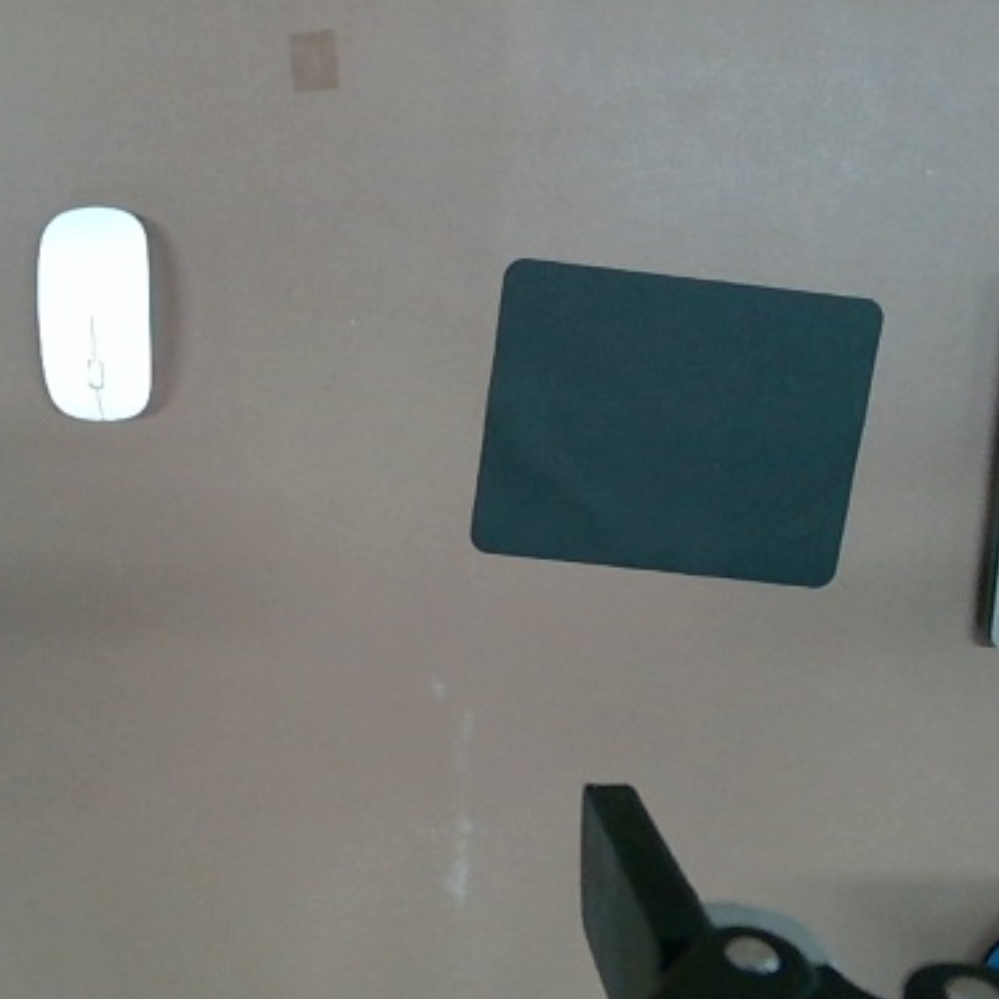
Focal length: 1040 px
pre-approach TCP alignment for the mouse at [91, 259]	12.3 centimetres left, then 11.1 centimetres up.
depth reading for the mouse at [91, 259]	53.9 centimetres.
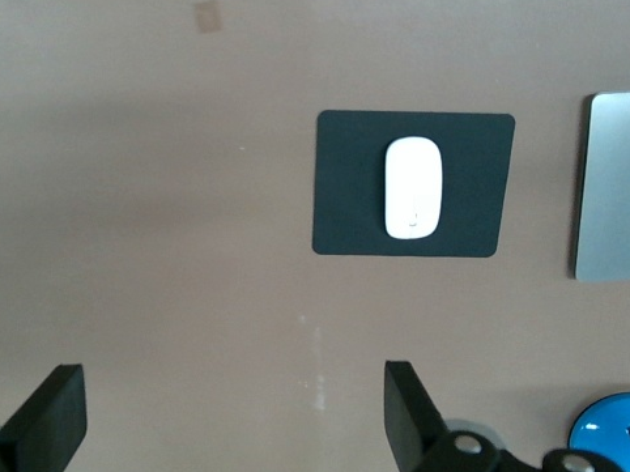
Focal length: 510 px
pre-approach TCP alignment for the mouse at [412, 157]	16.0 centimetres right, then 5.3 centimetres up.
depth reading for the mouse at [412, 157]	53.3 centimetres.
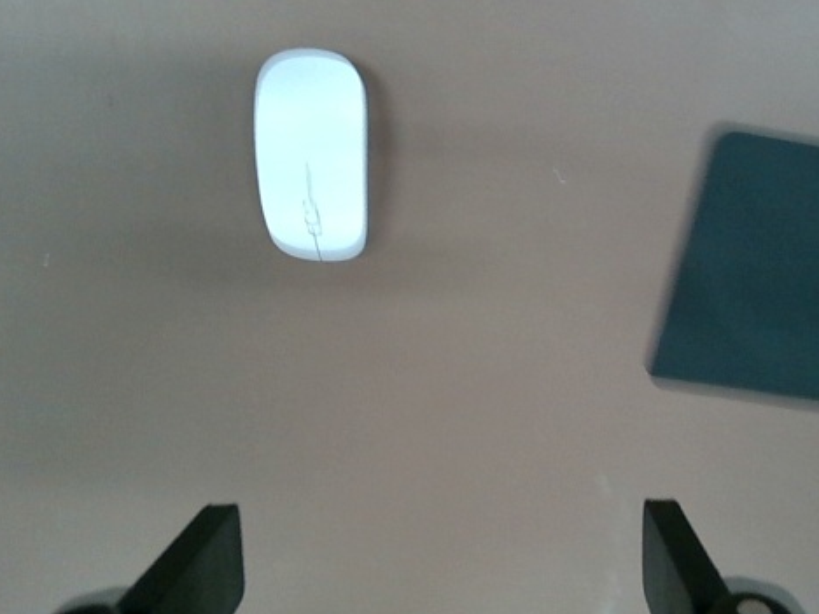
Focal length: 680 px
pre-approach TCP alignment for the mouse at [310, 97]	8.4 centimetres left, then 13.0 centimetres up.
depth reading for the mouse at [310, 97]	35.8 centimetres.
